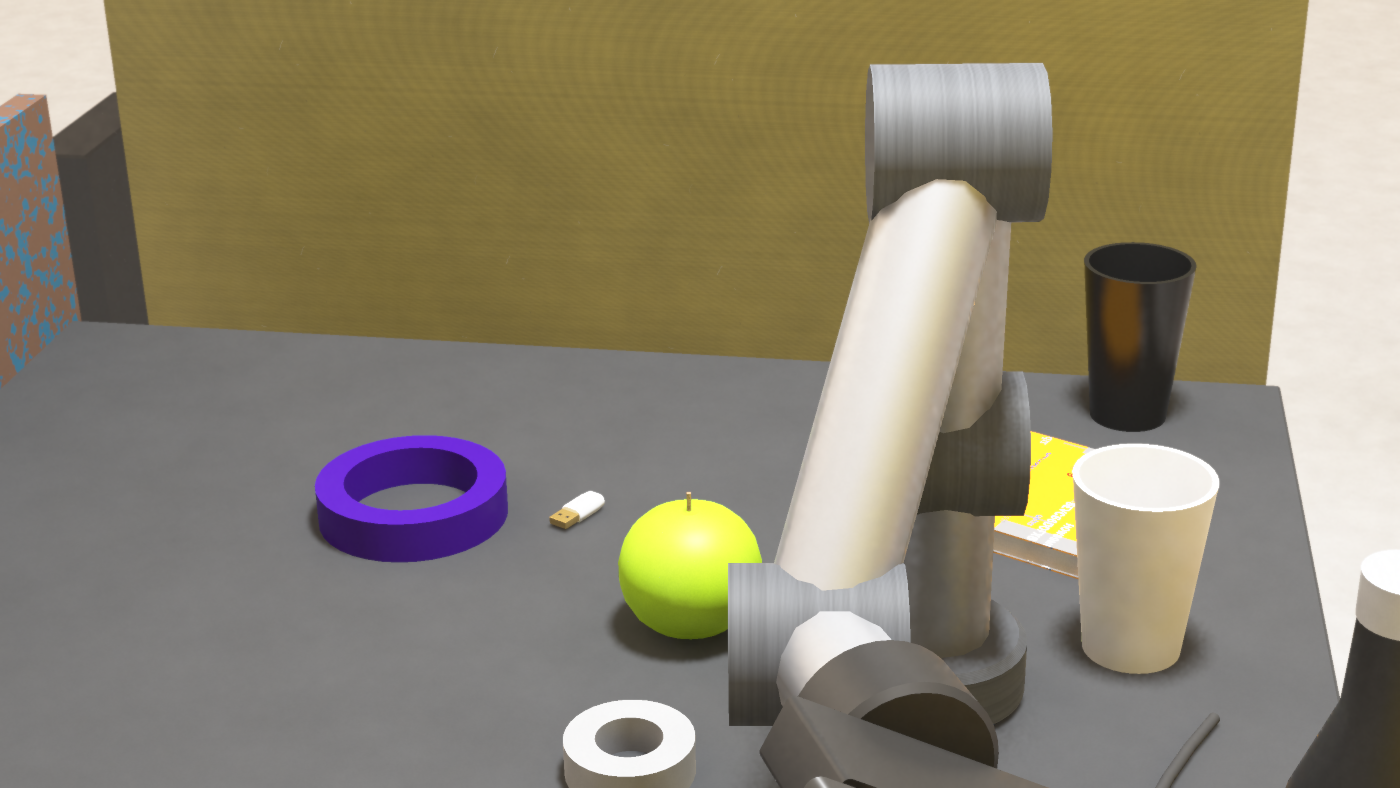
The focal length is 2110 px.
The range offset of the plug at [577, 510] beyond the cup at [1139, 551] is eighteen centimetres.
The range offset of the surface at [319, 525] beyond the surface at [1198, 564] is sixteen centimetres.
The range offset of the surface at [1081, 353] beyond the surface at [806, 497] is sixty-five centimetres.
The range offset of the surface at [1016, 311] beyond the surface at [1143, 528] is fifty-two centimetres.
Between the surface at [336, 39] and the plug at [577, 510], the distance is fifty centimetres.
The 3D distance between the cup at [1139, 551] and the surface at [806, 497] comes to twenty-two centimetres.
distance from the surface at [1198, 564] to the surface at [319, 525] is roughly forty-nine centimetres
The image puts the surface at [336, 39] at a depth of one hundred fifty-two centimetres.
